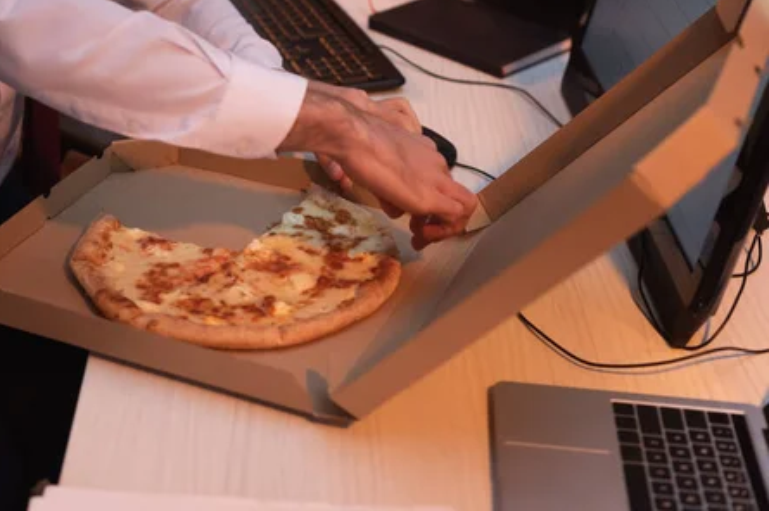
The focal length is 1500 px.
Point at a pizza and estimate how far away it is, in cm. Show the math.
Pixel: (249, 280)
Edge pixels: (80, 283), (398, 270)
Size in pixels = √((398 − 80)² + (283 − 270)²) = 318 px
Real size ≈ 31.2 cm
Depth = focal length × real size ÷ size in pixels = 1500 × 31.2 ÷ 318 = 147.2 cm
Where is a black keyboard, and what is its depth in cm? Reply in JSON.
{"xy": [306, 26], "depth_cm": 200.0}
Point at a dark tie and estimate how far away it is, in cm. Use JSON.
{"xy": [33, 111], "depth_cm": 171.8}
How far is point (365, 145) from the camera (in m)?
1.44
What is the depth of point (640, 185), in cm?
122.7
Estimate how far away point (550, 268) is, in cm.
126.7
